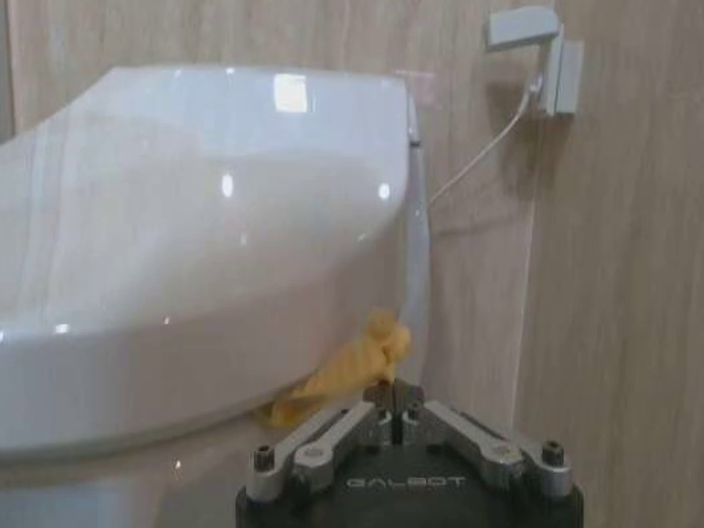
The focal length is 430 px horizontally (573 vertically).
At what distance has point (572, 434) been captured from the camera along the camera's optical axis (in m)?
0.57

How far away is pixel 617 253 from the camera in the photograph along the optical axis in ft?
1.64

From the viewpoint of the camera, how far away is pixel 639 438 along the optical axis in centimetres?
42.7

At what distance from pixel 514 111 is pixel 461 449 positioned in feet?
2.43

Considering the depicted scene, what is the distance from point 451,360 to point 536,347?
0.15 meters

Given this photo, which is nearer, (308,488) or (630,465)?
(308,488)

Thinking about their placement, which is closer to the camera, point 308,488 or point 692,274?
point 308,488

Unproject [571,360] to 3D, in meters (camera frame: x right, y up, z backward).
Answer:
(0.318, -0.105, -0.595)

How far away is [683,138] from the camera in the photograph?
397 mm

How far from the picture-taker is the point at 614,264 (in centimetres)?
50.0

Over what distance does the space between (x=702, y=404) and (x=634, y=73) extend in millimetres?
303

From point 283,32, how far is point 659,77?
60.3cm

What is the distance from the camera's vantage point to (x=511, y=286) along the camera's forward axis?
76.7 cm

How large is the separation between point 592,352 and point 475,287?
259 mm

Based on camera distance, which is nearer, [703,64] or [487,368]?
[703,64]

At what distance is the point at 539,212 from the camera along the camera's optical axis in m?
0.76

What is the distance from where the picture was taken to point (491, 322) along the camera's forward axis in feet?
2.53

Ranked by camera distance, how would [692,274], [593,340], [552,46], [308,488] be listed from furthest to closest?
[552,46], [593,340], [692,274], [308,488]

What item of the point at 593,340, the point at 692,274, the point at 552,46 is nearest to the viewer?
the point at 692,274

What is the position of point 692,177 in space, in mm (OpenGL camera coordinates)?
(324, 61, -381)

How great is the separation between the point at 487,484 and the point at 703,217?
0.38 m

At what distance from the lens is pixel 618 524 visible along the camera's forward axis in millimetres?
449

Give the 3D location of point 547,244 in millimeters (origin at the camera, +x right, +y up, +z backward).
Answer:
(334, 26, -705)
